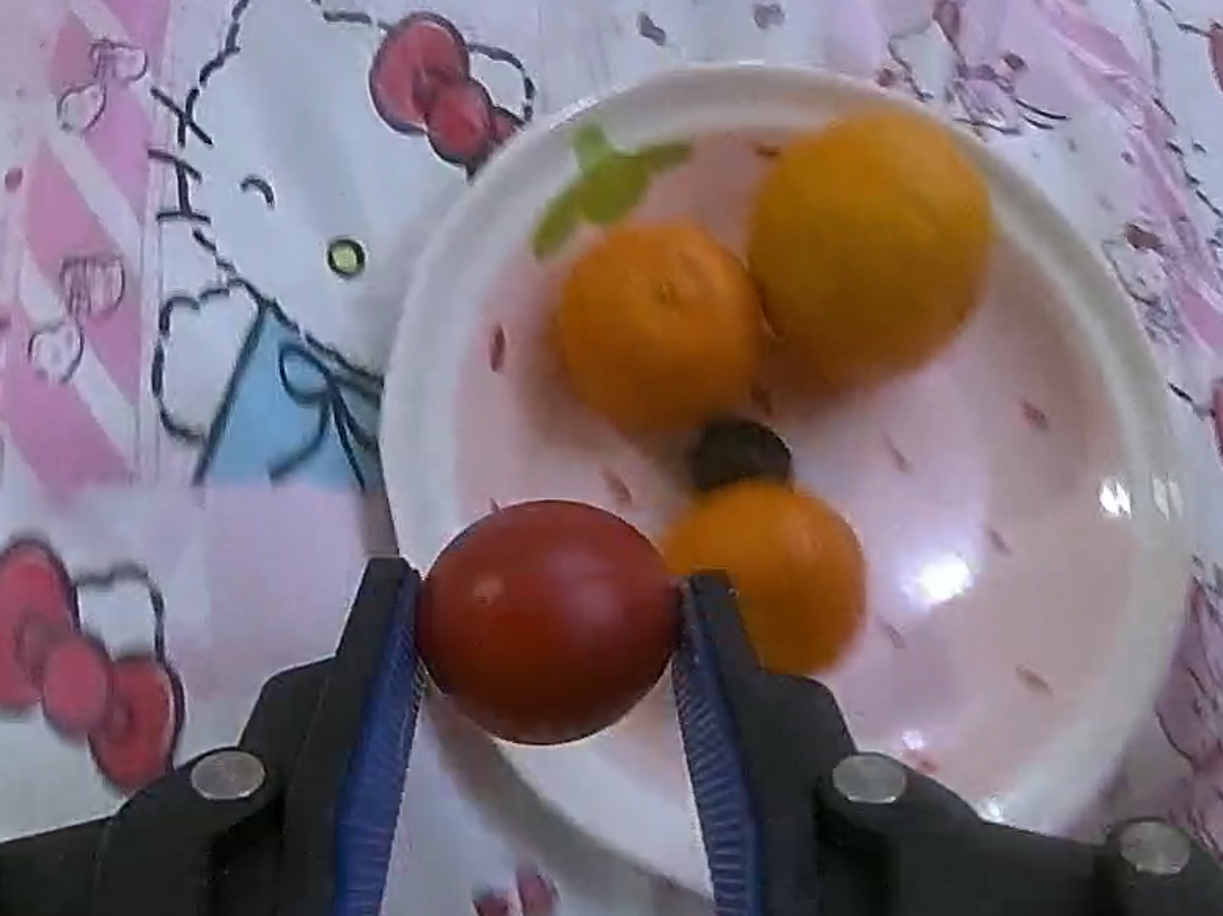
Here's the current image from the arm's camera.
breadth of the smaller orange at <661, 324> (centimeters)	5
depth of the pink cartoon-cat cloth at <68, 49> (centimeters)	19
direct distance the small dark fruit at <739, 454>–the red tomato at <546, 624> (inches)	4
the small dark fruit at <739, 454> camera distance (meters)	0.20
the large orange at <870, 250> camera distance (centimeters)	19
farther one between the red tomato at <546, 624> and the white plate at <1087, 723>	white plate
